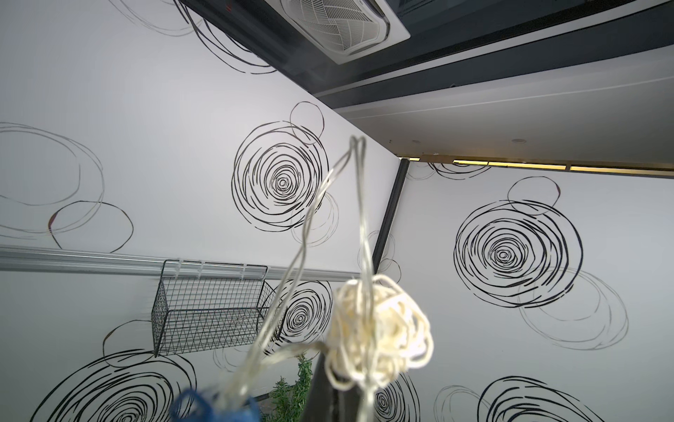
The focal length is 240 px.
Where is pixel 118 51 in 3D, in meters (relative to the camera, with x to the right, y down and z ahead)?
(-0.413, -0.289, 0.450)

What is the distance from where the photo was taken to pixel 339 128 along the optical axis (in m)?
0.805

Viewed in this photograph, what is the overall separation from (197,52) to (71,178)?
34.6cm

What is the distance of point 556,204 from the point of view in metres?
0.669

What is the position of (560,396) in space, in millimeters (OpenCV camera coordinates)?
(567, 429, 591)

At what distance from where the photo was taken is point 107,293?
1.724ft

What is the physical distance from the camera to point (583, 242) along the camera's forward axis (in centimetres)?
61.4

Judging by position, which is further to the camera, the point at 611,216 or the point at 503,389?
the point at 503,389

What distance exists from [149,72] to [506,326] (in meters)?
1.082

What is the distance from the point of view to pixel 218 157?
0.596 metres

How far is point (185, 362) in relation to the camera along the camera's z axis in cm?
66.2

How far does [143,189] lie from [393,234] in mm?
875

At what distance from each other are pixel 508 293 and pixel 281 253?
2.318 feet

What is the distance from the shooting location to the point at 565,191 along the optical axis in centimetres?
66.0

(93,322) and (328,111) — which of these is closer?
(93,322)

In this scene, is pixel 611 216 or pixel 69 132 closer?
pixel 69 132

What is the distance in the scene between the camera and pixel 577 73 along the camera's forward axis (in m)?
1.680
